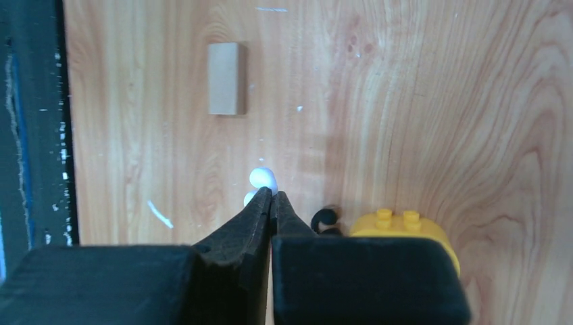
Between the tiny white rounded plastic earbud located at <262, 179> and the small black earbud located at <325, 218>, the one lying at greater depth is the small black earbud.
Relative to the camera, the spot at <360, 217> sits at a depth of 20 centimetres.
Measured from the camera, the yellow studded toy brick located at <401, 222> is 17 centimetres away.
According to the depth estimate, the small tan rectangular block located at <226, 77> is 21 centimetres from the camera.
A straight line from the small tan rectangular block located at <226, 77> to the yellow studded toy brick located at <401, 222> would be 15 centimetres long.
